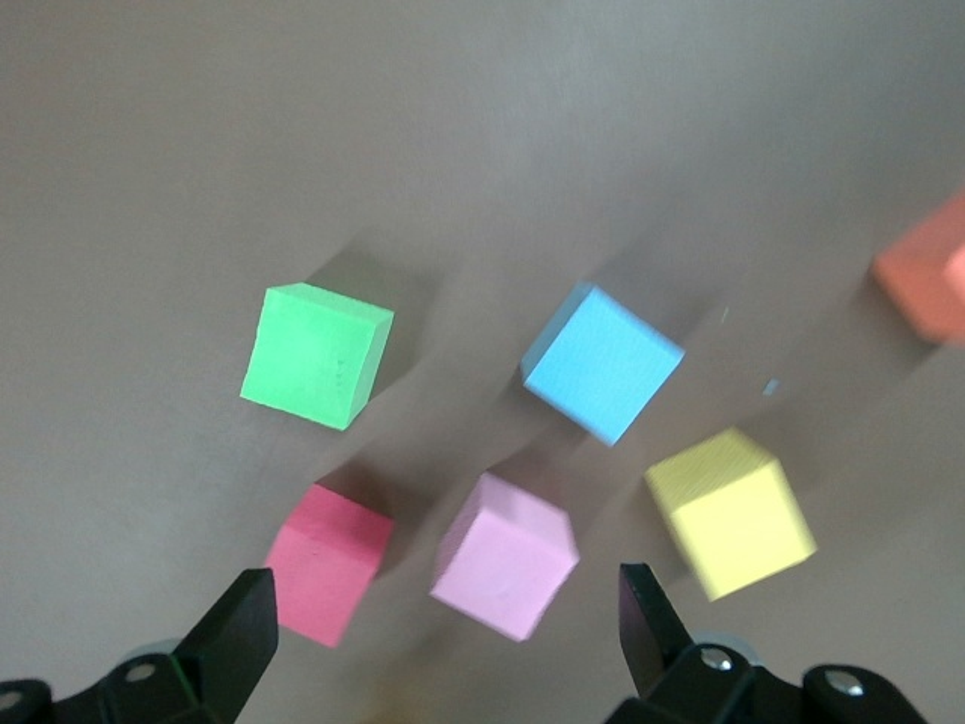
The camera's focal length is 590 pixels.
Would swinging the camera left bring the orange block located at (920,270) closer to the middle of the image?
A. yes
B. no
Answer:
B.
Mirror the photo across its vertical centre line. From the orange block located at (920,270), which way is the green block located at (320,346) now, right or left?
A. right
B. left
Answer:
A.
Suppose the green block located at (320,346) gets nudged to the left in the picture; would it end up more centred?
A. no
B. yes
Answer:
A.
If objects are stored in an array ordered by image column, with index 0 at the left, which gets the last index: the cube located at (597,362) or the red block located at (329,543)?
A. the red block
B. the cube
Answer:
B.
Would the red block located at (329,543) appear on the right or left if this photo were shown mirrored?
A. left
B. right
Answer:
B.
